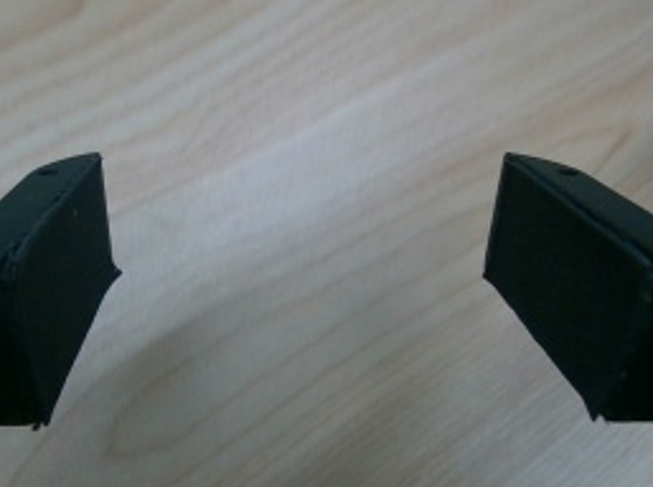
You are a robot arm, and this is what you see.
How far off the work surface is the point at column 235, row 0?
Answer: 0.0 inches
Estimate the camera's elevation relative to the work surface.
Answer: 4.5 inches
